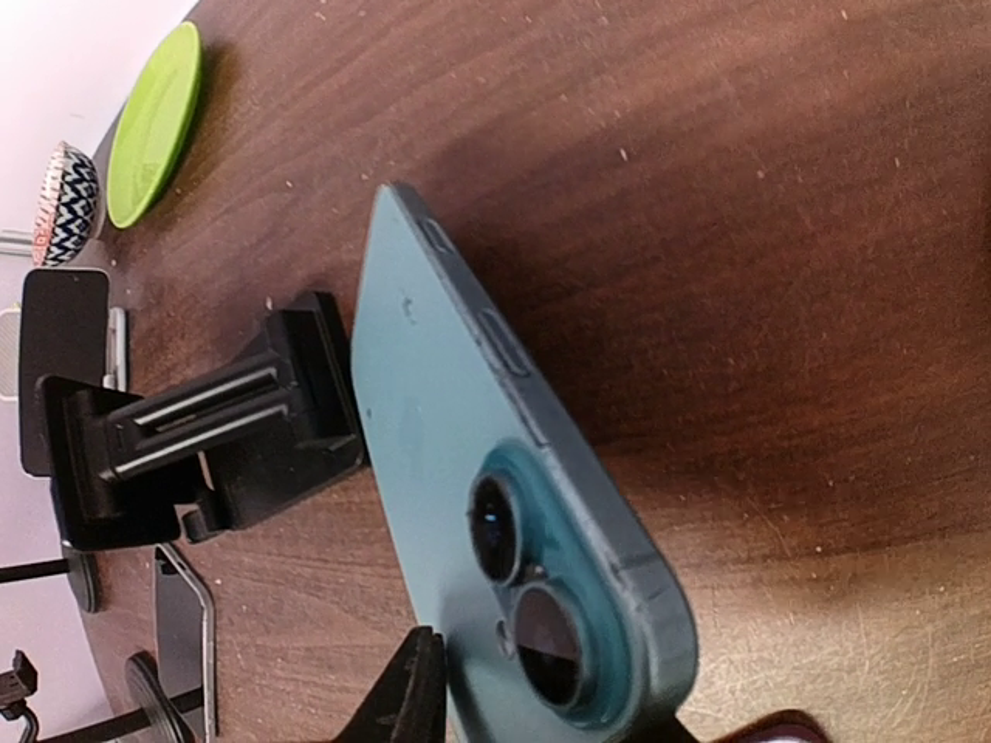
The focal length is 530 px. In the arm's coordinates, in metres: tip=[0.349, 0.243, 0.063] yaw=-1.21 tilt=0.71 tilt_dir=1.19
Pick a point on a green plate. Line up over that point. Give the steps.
Green plate: at (157, 116)
Where the gripper would land: (511, 648)
Gap right in the image: about -0.310 m
Gap up in the image: about 0.249 m
Image right, in the arm's axes = (cos(yaw), sin(yaw)) = (cos(-1.21), sin(-1.21)) = (0.353, -0.936)
Image up, in the arm's axes = (-sin(yaw), cos(yaw)) = (0.936, 0.353)
Move = gap right * image right + gap up * image up = -0.310 * (0.353, -0.936) + 0.249 * (0.936, 0.353) = (0.124, 0.378) m
New position = tip + move = (0.349, 0.243) + (0.124, 0.378) = (0.473, 0.621) m
Length of the move = sqrt(0.124^2 + 0.378^2) = 0.398 m
Lined up before the move (within 0.02 m)? 0.398 >= 0.02, so no
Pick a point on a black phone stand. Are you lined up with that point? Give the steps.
Black phone stand: at (140, 448)
Where the gripper would land: (511, 648)
Gap right in the image: about -0.138 m
Gap up in the image: about 0.032 m
Image right, in the arm's axes = (cos(yaw), sin(yaw)) = (cos(-1.21), sin(-1.21)) = (0.353, -0.936)
Image up, in the arm's axes = (-sin(yaw), cos(yaw)) = (0.936, 0.353)
Move = gap right * image right + gap up * image up = -0.138 * (0.353, -0.936) + 0.032 * (0.936, 0.353) = (-0.019, 0.140) m
New position = tip + move = (0.349, 0.243) + (-0.019, 0.140) = (0.330, 0.383) m
Length of the move = sqrt((-0.019)^2 + 0.140^2) = 0.141 m
Lined up (within 0.02 m)? 0.141 >= 0.02, so no
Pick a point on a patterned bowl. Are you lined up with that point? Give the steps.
Patterned bowl: at (67, 217)
Where the gripper would land: (511, 648)
Gap right in the image: about -0.405 m
Gap up in the image: about 0.192 m
Image right, in the arm's axes = (cos(yaw), sin(yaw)) = (cos(-1.21), sin(-1.21)) = (0.353, -0.936)
Image up, in the arm's axes = (-sin(yaw), cos(yaw)) = (0.936, 0.353)
Move = gap right * image right + gap up * image up = -0.405 * (0.353, -0.936) + 0.192 * (0.936, 0.353) = (0.037, 0.447) m
New position = tip + move = (0.349, 0.243) + (0.037, 0.447) = (0.386, 0.690) m
Length of the move = sqrt(0.037^2 + 0.447^2) = 0.449 m
Lined up (within 0.02 m)? 0.449 >= 0.02, so no
